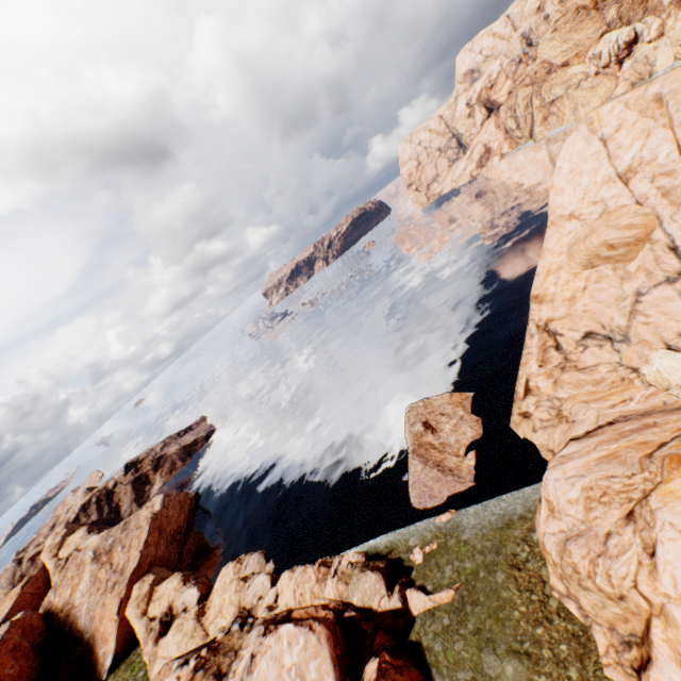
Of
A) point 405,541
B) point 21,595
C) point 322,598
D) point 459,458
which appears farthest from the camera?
point 21,595

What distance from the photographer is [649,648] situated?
13.1 metres

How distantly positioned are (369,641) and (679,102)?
34682mm

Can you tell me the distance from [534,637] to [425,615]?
6893 mm

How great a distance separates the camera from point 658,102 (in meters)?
19.1

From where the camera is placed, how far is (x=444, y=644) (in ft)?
64.8

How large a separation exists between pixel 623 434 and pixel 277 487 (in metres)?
43.4

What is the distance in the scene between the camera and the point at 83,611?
4950 centimetres

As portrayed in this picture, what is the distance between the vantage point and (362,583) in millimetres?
25500

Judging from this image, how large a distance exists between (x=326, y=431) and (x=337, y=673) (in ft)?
114

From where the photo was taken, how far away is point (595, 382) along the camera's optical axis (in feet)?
87.9

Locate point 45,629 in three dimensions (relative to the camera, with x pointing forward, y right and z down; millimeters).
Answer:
(53094, -46042, 45047)

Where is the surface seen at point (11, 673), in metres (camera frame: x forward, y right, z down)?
(40.94, -39.59, 39.98)

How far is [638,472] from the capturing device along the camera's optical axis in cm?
1612

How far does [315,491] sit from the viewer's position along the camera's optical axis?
44.0 meters

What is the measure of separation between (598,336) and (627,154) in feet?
42.6

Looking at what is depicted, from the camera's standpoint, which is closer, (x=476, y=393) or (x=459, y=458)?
(x=459, y=458)

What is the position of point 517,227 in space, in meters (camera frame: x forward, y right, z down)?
(67.56, 35.15, -22.49)

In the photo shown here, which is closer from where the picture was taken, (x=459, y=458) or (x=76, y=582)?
(x=459, y=458)

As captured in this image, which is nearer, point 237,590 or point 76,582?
point 237,590

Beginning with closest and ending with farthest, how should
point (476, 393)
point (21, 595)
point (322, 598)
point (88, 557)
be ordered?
point (322, 598) → point (476, 393) → point (88, 557) → point (21, 595)

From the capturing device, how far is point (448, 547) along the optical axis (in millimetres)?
25875

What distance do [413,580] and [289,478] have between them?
28.4m
